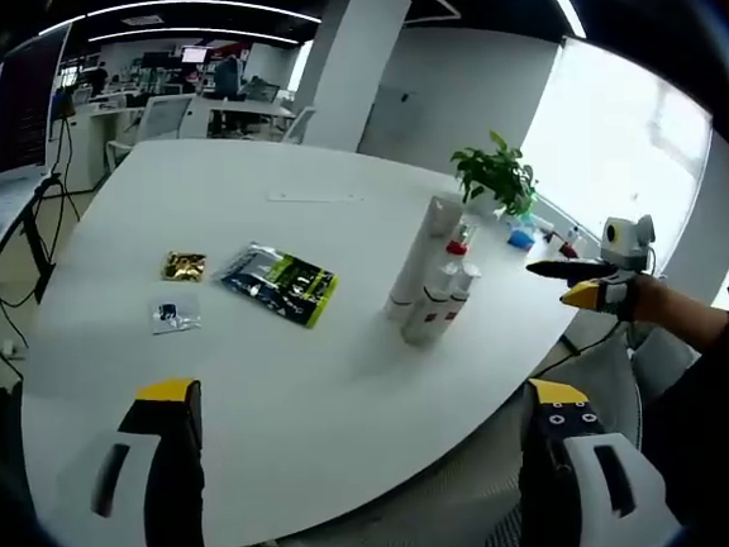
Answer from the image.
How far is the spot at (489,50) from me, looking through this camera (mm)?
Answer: Looks like 1947 mm.
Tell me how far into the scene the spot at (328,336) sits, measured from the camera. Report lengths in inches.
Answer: Estimated at 12.7 in.
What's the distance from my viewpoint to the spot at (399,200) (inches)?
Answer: Around 32.8 in.
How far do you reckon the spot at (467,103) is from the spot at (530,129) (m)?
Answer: It's about 0.809 m.
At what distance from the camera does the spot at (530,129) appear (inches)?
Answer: About 76.1 in from the camera.
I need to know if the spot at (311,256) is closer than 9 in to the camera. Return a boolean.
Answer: False
